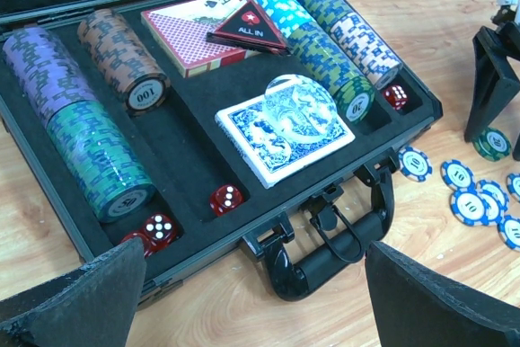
How far forward is the handle at pixel column 297, row 280, measured from the fingertips along where the gripper points, in cm?
5.1
left or right of the jaws: the handle at pixel column 297, row 280
right
